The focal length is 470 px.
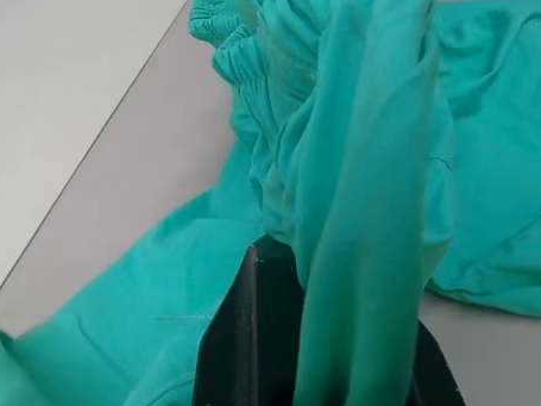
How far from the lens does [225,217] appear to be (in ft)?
0.735

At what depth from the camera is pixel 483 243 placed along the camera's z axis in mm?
207

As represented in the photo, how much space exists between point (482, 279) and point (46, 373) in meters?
0.188

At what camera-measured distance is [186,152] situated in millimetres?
285

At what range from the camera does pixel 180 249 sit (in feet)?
0.719

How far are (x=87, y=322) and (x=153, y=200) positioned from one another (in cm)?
8.3

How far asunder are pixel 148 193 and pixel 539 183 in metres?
0.202

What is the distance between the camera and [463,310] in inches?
7.77

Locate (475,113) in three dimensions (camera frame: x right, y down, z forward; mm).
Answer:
(108, -47, 251)

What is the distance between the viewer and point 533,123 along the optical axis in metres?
0.240

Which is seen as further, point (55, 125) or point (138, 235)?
point (55, 125)

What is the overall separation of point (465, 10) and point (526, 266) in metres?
0.175

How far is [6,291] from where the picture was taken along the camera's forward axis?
9.58 inches

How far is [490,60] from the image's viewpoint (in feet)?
0.877

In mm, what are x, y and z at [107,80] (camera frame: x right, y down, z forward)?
(-120, -91, 342)

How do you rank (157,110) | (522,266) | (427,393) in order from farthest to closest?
1. (157,110)
2. (522,266)
3. (427,393)

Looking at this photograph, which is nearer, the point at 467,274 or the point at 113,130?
the point at 467,274

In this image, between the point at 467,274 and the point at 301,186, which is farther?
the point at 467,274

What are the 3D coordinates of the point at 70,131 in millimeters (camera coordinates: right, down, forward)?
(-137, -49, 314)

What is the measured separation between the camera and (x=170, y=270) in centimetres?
21.3

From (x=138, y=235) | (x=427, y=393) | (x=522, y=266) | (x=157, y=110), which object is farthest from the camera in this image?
(x=157, y=110)

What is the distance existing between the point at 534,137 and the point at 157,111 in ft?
0.731
